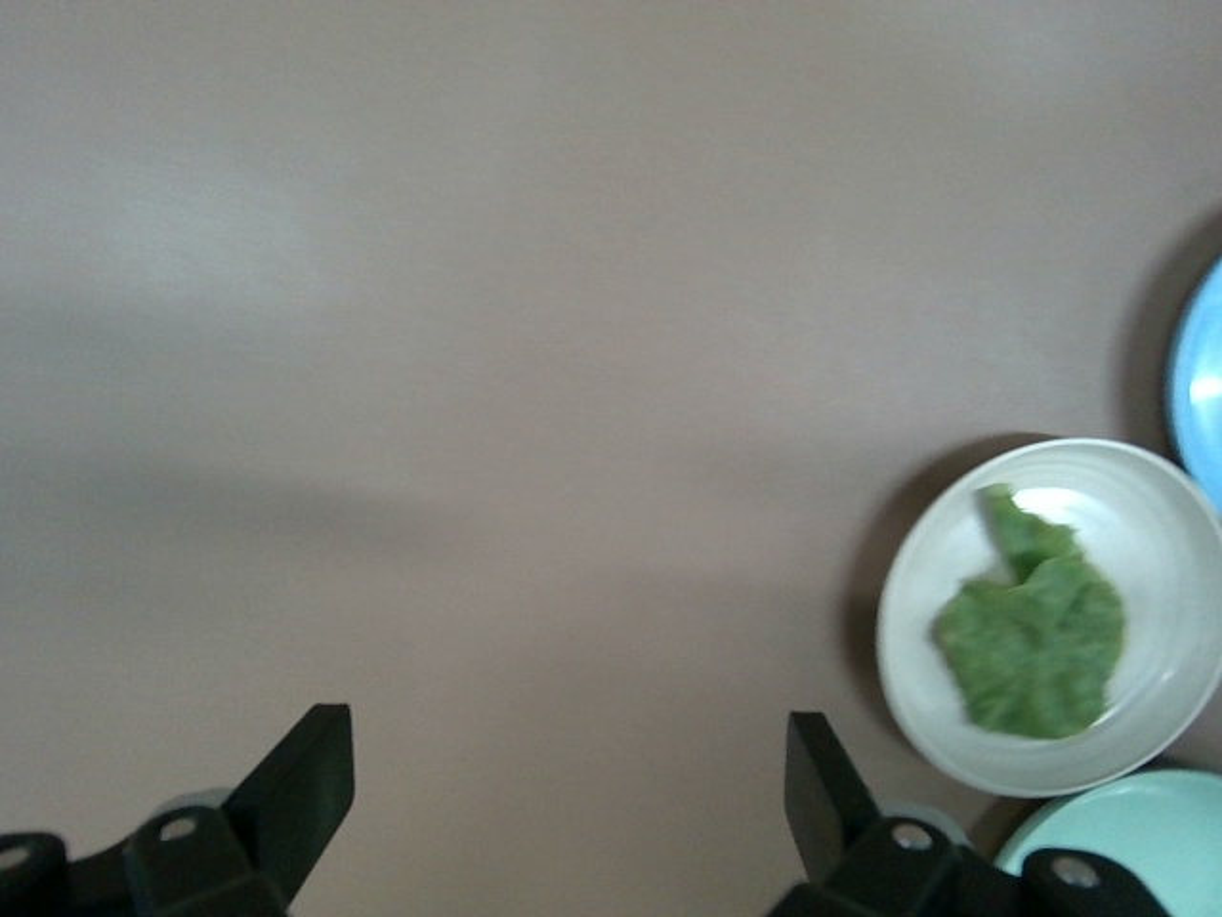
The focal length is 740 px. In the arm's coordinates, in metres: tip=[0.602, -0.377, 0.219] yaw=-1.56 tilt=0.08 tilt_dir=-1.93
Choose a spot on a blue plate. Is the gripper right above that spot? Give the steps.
Blue plate: pixel (1194, 381)
Going straight down, the gripper lands at: (565, 536)
Offset right in the picture ≈ 0.340 m
Offset up in the picture ≈ 0.076 m
Picture right, in the arm's axes = (cos(yaw), sin(yaw)) = (cos(-1.56), sin(-1.56)) = (0.011, -1.000)
Picture up, in the arm's axes = (-sin(yaw), cos(yaw)) = (1.000, 0.011)
Move = offset right × picture right + offset up × picture up = 0.340 × (0.011, -1.000) + 0.076 × (1.000, 0.011) = (0.080, -0.339) m
New position = tip + move = (0.602, -0.377) + (0.080, -0.339) = (0.682, -0.716) m
Length of the move = √(0.080² + (-0.339)²) = 0.348 m
Lined up (within 0.02 m)? 0.348 ≥ 0.02, so no
